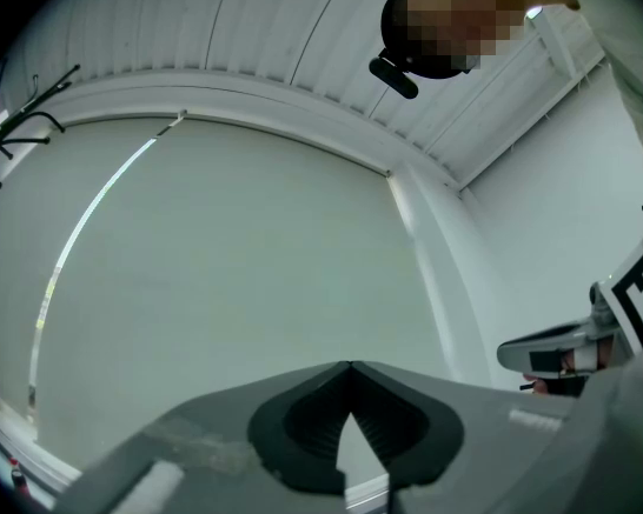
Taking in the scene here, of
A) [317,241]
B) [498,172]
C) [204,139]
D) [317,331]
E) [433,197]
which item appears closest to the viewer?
[317,331]

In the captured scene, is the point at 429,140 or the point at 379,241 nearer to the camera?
the point at 379,241

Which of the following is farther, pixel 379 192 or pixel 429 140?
pixel 429 140

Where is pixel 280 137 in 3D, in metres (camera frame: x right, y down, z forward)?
(-0.315, -0.887, 1.190)

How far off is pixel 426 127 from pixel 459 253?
52.01 inches

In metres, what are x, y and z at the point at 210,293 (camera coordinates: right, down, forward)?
(-0.351, 0.109, 0.512)

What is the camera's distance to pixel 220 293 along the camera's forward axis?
525 millimetres

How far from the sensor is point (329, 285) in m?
0.68

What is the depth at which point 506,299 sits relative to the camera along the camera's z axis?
92.7cm

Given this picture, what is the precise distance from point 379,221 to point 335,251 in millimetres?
447

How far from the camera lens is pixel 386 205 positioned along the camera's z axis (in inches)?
47.52

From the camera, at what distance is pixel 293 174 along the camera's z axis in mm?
987

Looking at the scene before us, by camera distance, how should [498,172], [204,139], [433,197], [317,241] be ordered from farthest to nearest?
1. [498,172]
2. [433,197]
3. [204,139]
4. [317,241]

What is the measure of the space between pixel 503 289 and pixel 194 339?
1887 millimetres

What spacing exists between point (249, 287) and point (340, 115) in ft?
4.54

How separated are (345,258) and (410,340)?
0.47 metres

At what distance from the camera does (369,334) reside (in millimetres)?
623

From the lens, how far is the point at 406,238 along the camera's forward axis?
1080 millimetres

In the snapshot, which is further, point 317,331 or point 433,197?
point 433,197

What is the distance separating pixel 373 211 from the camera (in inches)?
43.10

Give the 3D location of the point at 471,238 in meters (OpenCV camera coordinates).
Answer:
(1.177, -0.172, 1.116)

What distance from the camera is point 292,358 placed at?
1.621 ft

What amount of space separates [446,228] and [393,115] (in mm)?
1156
